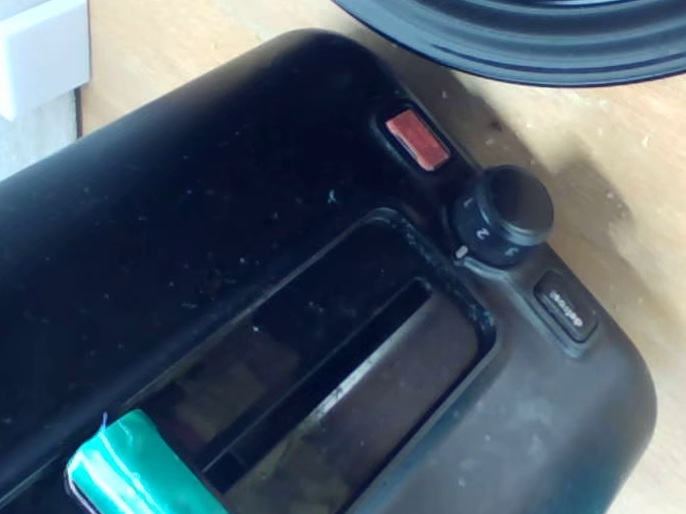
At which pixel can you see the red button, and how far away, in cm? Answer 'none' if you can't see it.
414,138, 29 centimetres
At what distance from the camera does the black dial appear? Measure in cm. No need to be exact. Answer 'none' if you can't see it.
26 centimetres.
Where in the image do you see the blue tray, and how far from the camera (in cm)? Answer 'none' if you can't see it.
none
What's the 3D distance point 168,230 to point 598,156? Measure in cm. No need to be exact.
17 centimetres.
